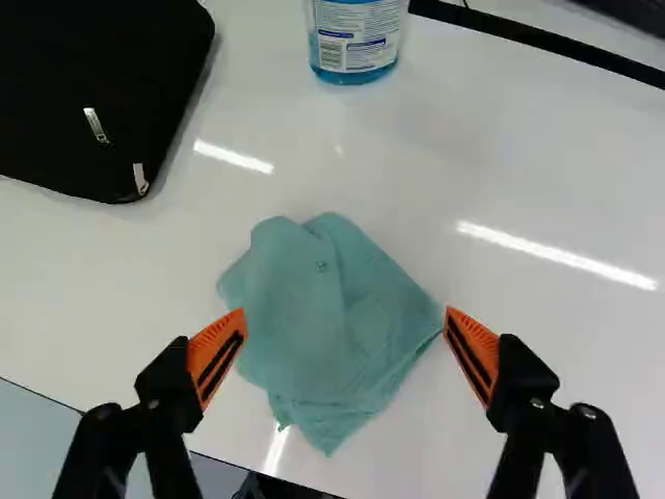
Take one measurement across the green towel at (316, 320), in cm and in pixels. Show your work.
Real size ≈ 18.4 cm
Edges: (255, 383), (383, 253)
Apparent size = sqrt((383 - 255)^2 + (383 - 253)^2) = 182 px
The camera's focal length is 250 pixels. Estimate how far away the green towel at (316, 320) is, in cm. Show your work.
Depth = focal length * real size / apparent size = 250 * 18.4 / 182 = 25.3 cm
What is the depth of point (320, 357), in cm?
23.7
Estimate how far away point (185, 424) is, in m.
0.108
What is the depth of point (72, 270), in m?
0.262
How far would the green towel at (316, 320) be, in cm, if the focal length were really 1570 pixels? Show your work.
Depth = focal length * real size / apparent size = 1570 * 18.4 / 182 = 158.7 cm
